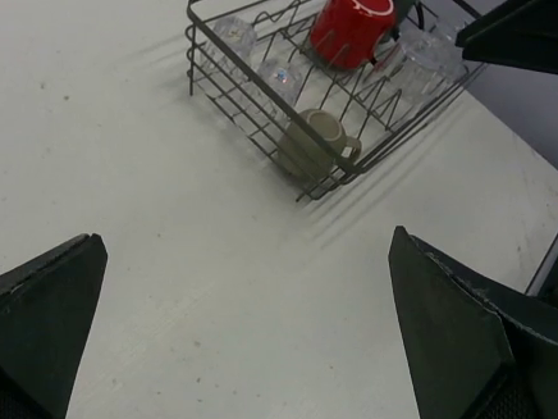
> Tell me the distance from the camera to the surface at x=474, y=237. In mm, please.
622
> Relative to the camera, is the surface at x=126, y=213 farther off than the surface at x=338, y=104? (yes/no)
no
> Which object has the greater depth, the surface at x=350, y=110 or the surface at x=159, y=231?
surface at x=350, y=110
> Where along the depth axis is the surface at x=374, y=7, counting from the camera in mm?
611
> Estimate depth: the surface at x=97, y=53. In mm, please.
550
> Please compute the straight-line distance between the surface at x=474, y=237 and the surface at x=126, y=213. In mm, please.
416
